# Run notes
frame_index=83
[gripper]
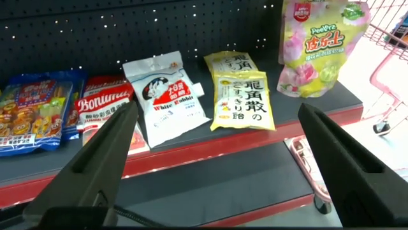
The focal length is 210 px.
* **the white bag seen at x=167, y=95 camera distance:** 456 millimeters
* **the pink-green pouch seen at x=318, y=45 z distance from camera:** 440 millimeters
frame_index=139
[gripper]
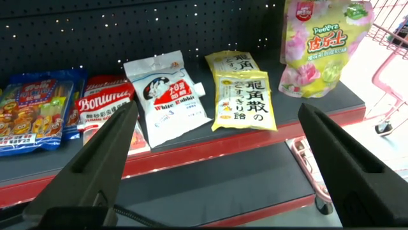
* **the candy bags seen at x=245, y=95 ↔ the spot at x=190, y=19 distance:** 247 millimeters
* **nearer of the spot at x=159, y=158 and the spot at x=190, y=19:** the spot at x=159, y=158
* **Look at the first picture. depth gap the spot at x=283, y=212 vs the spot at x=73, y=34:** 316 millimeters
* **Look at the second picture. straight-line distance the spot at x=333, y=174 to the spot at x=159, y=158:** 351 millimeters
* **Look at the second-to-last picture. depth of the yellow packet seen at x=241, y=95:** 476 millimeters
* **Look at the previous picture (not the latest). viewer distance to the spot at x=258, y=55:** 632 millimeters
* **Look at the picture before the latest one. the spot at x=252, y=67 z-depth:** 557 millimeters
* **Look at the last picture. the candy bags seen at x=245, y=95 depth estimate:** 474 millimeters
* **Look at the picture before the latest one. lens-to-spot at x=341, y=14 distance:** 418 millimeters
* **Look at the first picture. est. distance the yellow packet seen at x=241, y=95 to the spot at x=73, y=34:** 418 millimeters
